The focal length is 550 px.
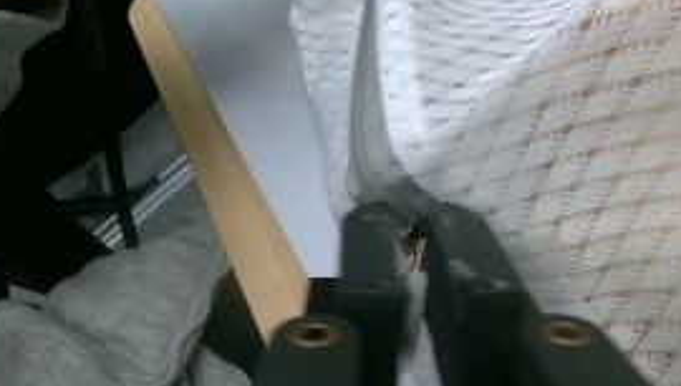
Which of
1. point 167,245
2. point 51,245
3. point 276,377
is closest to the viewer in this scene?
point 276,377

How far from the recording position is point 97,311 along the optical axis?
30.8 cm

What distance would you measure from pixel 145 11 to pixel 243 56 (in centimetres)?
15.5

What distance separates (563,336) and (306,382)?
0.034 meters

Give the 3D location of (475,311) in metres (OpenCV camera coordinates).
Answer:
(0.018, 0.016, 0.073)

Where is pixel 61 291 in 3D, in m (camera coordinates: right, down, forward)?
(-0.168, 0.060, 0.338)

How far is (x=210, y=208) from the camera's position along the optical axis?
0.301 meters

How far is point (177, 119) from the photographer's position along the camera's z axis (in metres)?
0.354

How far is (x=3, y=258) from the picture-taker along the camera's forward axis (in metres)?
0.396

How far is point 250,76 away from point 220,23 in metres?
0.066

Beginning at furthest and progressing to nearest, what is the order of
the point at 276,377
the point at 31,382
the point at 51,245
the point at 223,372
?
the point at 51,245, the point at 223,372, the point at 31,382, the point at 276,377

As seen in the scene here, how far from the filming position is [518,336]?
68mm

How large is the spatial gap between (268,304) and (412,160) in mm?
152

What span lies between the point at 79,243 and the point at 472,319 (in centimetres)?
40.2

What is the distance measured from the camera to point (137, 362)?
28.2cm

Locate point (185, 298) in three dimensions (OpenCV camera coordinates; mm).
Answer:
(-86, 59, 307)

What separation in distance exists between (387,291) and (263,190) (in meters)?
0.210

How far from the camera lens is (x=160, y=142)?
1397 millimetres

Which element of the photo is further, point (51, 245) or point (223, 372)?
point (51, 245)

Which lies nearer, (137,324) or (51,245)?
(137,324)

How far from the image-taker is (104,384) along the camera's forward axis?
10.00 inches

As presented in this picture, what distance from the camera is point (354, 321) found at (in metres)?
0.076
